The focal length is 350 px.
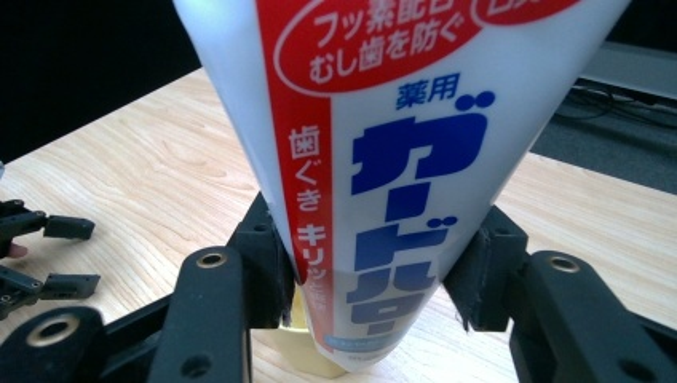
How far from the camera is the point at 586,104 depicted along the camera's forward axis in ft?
5.540

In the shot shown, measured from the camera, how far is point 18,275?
0.927ft

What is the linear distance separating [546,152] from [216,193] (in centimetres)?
146.5

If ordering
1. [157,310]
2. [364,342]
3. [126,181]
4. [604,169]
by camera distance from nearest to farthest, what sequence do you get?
[157,310]
[364,342]
[126,181]
[604,169]

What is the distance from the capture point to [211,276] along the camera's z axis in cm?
6.5

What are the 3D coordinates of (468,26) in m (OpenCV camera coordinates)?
(0.015, -0.018, 0.039)

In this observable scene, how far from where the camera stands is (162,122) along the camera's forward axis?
54.8cm

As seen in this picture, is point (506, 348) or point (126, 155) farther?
point (126, 155)

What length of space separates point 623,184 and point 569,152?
124.7 cm

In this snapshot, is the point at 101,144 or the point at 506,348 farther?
the point at 101,144

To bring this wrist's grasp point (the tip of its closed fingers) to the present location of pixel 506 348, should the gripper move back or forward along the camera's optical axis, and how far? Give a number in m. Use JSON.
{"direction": "forward", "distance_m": 0.156}

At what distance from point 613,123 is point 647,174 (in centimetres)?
35.1

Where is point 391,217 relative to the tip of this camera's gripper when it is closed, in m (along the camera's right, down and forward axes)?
(0.001, -0.002, -0.050)

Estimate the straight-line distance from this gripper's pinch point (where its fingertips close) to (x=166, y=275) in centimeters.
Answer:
29.8

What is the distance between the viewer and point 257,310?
8.0 cm

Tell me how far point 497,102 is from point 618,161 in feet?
5.696

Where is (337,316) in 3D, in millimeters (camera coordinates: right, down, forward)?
(0, 33, 91)

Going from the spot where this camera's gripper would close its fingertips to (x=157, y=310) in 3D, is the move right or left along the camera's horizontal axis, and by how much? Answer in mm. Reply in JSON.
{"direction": "left", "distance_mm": 45}

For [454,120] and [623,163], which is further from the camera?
[623,163]

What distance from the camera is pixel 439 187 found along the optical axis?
0.058 metres

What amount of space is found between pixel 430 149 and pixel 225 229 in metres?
0.355

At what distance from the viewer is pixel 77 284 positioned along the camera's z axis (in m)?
0.306

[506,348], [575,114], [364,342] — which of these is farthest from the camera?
[575,114]

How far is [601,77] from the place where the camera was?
146.3 centimetres

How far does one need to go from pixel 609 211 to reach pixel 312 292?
40.1 cm

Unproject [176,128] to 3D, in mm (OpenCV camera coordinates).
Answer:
(-247, -96, 530)

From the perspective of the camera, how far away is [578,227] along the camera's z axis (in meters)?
0.347
